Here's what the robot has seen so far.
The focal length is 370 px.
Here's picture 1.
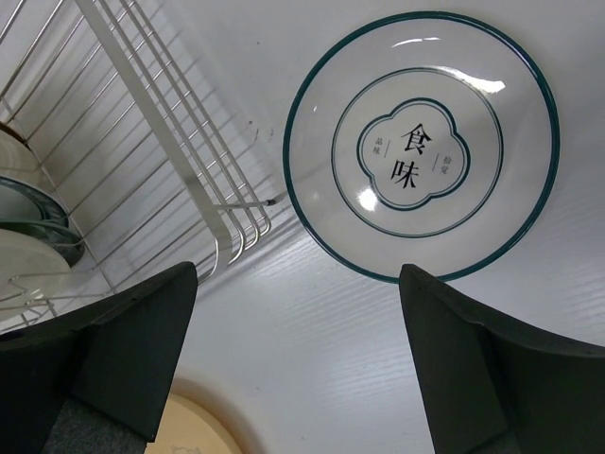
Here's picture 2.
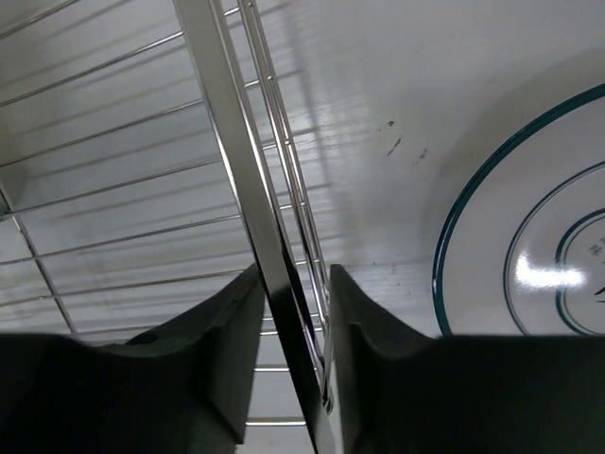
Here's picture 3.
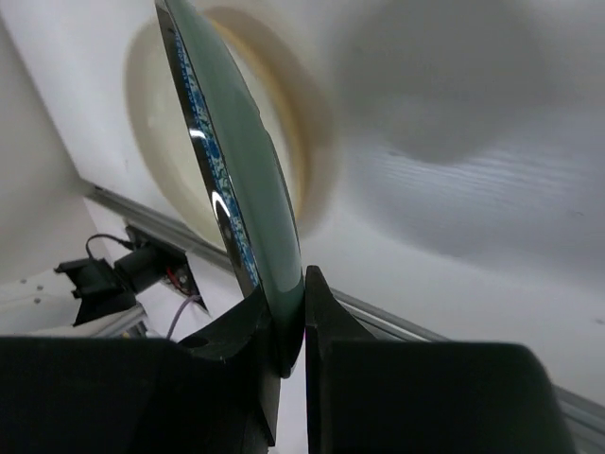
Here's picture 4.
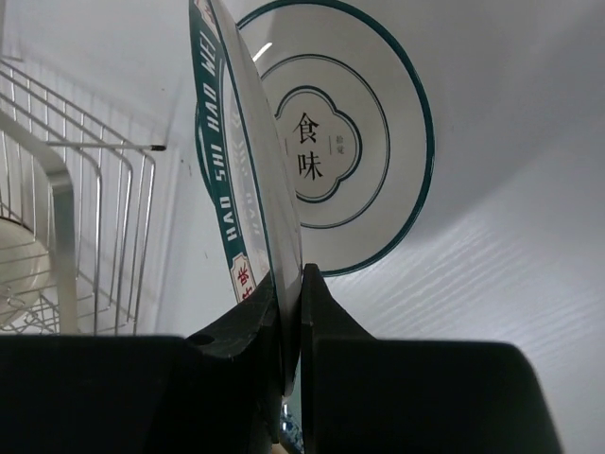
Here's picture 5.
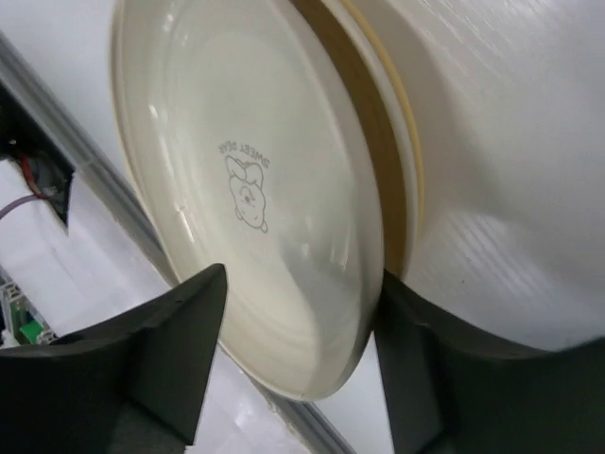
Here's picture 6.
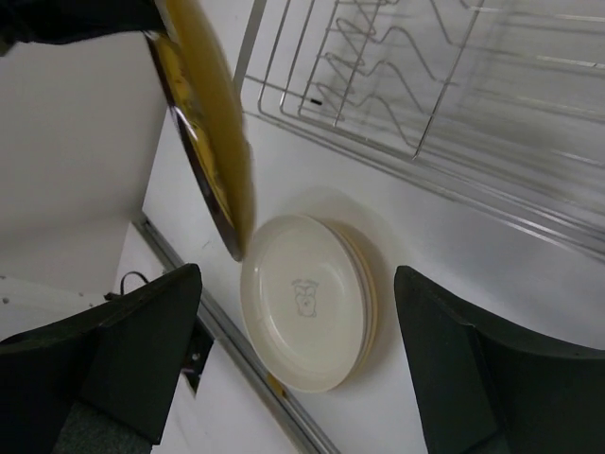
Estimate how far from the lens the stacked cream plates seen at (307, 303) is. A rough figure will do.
Somewhere near 432 millimeters.
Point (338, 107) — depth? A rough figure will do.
Point (338, 107) sits about 435 millimeters away.
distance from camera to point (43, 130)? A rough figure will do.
It's 639 millimeters away.
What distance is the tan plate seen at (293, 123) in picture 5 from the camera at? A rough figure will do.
151 millimeters or so.
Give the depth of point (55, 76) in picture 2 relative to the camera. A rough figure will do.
Close to 220 millimeters.
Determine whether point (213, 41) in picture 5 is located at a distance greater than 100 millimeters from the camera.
Yes
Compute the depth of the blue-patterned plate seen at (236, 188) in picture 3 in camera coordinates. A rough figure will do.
About 96 millimeters.
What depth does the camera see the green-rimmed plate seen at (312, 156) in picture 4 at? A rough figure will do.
I'd say 255 millimeters.
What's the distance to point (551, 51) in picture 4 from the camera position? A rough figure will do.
177 millimeters or so.
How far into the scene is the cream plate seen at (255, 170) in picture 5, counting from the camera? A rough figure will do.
Estimated at 182 millimeters.
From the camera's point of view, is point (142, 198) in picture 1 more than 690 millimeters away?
No
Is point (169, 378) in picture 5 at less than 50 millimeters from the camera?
No
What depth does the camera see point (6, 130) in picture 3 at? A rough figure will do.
It's about 640 millimeters away.
